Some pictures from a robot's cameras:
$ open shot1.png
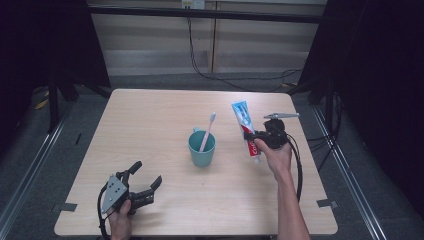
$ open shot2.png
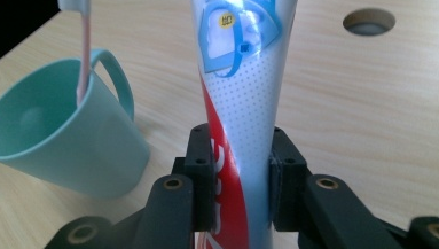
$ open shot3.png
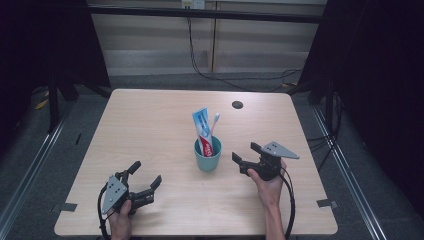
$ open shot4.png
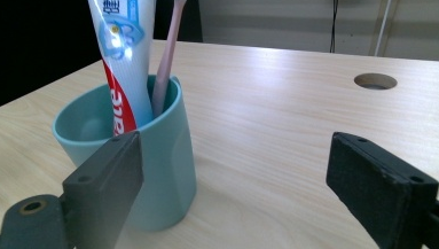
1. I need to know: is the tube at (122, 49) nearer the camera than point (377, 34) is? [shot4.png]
Yes.
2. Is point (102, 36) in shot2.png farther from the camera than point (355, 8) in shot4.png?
No.
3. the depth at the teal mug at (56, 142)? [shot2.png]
Roughly 14.5 centimetres.
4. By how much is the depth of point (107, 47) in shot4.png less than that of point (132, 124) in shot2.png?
5.9 centimetres.
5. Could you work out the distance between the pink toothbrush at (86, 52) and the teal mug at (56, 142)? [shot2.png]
Roughly 6.1 centimetres.
